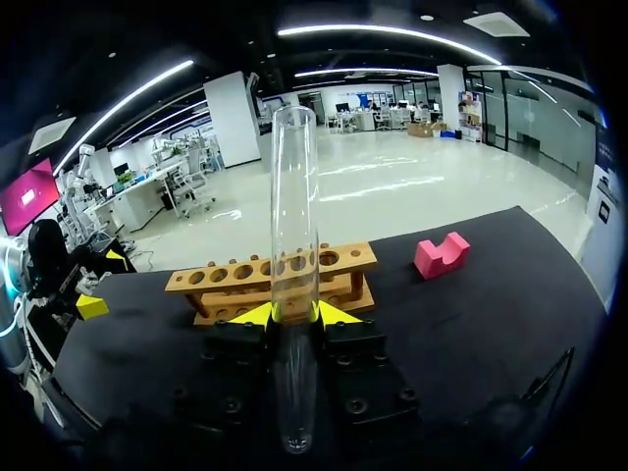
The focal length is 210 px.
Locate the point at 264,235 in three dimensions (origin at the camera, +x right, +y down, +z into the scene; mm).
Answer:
(-351, 73, 1972)

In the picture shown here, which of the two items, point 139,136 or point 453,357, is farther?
point 139,136

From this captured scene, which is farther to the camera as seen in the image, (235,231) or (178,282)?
(235,231)

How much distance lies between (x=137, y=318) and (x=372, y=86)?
25.233 ft

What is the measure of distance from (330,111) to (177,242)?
584.3 cm

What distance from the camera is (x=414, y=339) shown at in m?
0.181

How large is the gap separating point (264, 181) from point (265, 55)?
120.07 inches

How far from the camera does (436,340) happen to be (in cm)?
17.0

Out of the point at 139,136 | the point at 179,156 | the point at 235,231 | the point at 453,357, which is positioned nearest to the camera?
the point at 453,357

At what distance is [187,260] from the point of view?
180.1cm

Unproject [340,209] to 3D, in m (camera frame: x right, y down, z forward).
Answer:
(0.412, -0.201, 2.174)

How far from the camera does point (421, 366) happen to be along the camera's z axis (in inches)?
5.92

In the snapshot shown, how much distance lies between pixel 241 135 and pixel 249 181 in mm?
1638

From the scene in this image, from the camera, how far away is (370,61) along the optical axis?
4.325m

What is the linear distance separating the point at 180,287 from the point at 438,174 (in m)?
3.358

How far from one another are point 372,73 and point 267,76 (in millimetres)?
3355

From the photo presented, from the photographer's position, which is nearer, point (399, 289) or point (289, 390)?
point (289, 390)

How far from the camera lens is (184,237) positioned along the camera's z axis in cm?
220.7

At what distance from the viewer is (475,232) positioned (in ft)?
0.980

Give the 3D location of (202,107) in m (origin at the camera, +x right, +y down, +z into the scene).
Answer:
(-2.878, -3.542, 4.821)

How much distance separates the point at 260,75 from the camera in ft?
14.482

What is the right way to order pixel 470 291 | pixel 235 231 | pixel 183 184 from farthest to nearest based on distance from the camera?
pixel 183 184 → pixel 235 231 → pixel 470 291

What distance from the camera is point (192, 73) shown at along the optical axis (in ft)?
9.951
